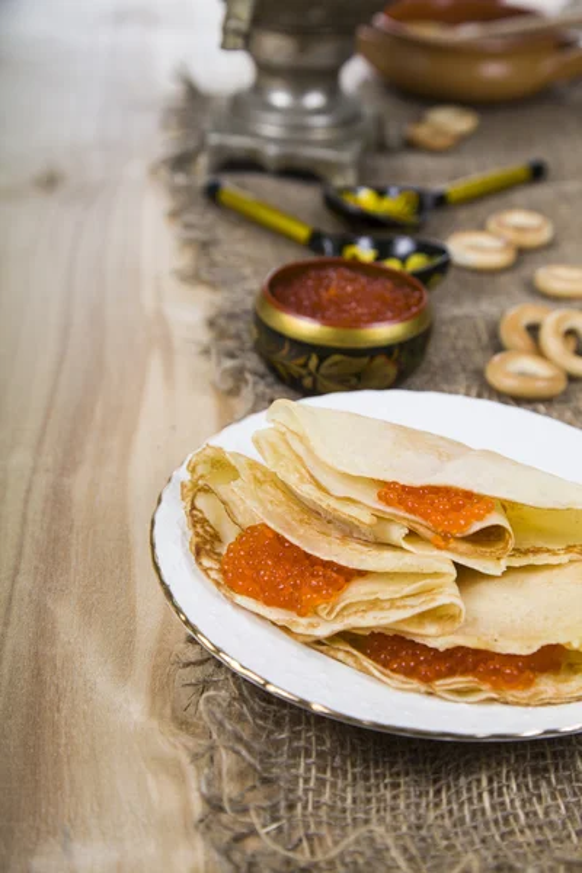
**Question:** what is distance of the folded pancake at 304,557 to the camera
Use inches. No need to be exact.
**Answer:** The camera is 26 in from the folded pancake at 304,557.

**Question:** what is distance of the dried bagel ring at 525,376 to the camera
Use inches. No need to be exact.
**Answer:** The camera is 33 in from the dried bagel ring at 525,376.

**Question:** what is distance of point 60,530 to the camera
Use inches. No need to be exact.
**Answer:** The camera is 29 in from point 60,530.

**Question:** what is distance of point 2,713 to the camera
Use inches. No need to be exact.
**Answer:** The camera is 25 in from point 2,713.

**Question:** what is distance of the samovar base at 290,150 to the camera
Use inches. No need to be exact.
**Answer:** The camera is 42 in from the samovar base at 290,150.

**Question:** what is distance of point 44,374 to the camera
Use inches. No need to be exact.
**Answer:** The camera is 34 in from point 44,374.

